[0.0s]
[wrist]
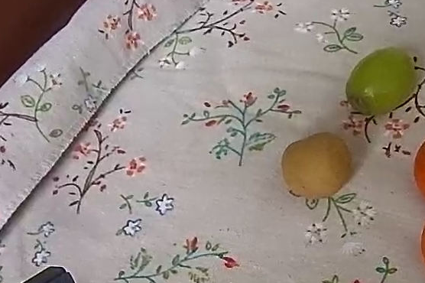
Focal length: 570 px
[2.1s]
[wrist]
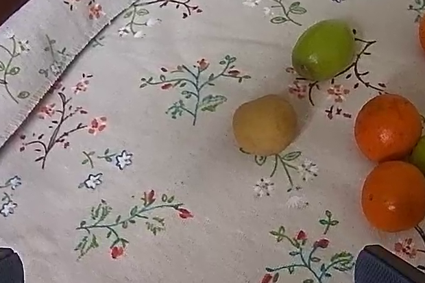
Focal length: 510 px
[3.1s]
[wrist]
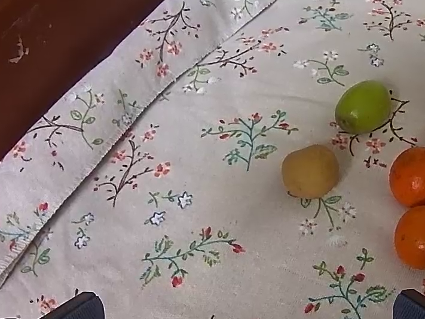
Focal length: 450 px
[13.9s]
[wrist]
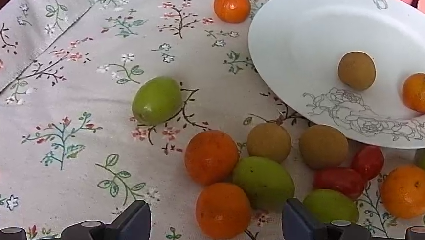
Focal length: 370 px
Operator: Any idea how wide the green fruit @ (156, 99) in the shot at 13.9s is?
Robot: A grasp on the green fruit @ (156, 99) in the shot at 13.9s requires a jaw opening of about 36 millimetres.
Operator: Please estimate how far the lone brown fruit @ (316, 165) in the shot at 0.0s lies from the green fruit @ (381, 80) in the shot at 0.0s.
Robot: The distance from the lone brown fruit @ (316, 165) in the shot at 0.0s to the green fruit @ (381, 80) in the shot at 0.0s is 53 millimetres.
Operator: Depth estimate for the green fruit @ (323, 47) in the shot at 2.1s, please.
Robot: The estimated depth of the green fruit @ (323, 47) in the shot at 2.1s from the camera is 246 millimetres.
